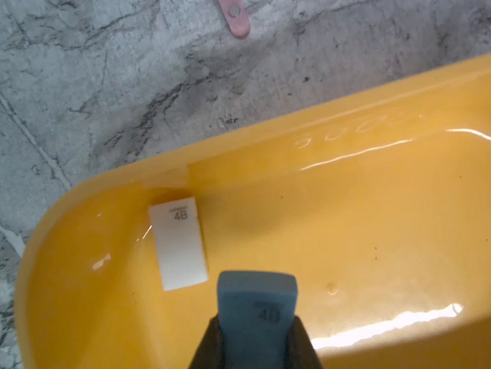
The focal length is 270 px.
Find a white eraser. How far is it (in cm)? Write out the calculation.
Position in the image: (178, 247)
Edge pixels: (170, 201), (187, 286)
Apparent span = sqrt((187 - 170)^2 + (286 - 201)^2) = 87 px
Real span: about 4.4 cm
Distance from the camera = focal length * real span / apparent span = 270 * 4.4 / 87 = 13.7 cm
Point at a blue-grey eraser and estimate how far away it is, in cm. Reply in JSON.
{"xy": [256, 297], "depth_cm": 7.7}
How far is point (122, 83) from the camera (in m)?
0.157
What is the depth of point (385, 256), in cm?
14.5
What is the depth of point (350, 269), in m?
0.147
